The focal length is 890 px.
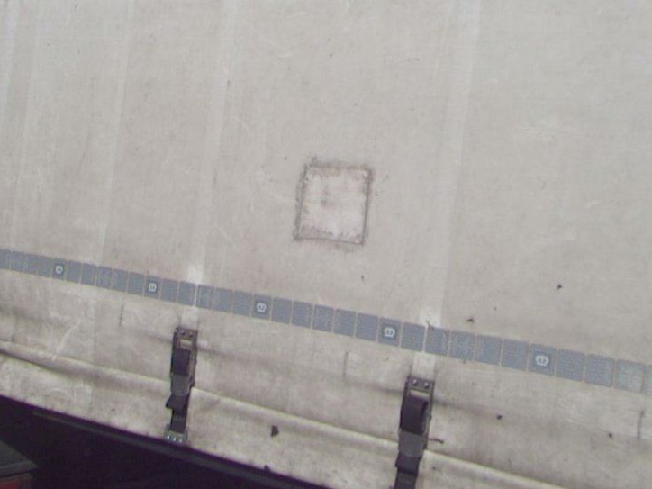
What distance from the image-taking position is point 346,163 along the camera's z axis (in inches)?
78.0

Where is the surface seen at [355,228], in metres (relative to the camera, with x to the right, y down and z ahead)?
(0.06, -0.03, 1.95)

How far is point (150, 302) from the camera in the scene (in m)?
2.20

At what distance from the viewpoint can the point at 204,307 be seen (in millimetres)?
2065

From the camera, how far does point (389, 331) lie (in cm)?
205

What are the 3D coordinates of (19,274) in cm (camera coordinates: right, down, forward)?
(-84, 8, 241)

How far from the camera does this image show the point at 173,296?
2090mm

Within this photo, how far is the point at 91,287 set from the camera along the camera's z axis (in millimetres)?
2269

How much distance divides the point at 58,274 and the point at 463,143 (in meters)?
1.12

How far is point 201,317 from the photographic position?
221 centimetres

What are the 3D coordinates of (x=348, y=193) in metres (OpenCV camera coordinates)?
(0.05, -0.11, 1.97)

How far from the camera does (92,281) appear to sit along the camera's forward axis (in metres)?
2.20

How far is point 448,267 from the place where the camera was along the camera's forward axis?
1.81 meters
